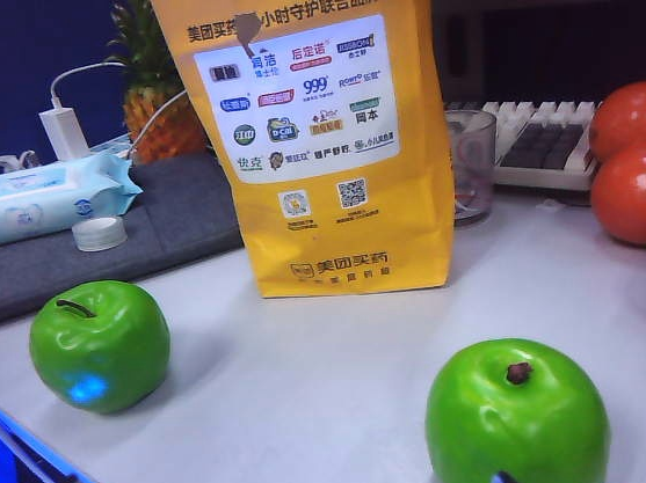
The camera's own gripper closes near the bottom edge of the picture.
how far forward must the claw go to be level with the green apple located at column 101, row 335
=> 18.1 cm
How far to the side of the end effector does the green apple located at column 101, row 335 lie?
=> 13.3 cm to the left
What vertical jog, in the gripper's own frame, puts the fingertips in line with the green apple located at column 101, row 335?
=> 11.0 cm down
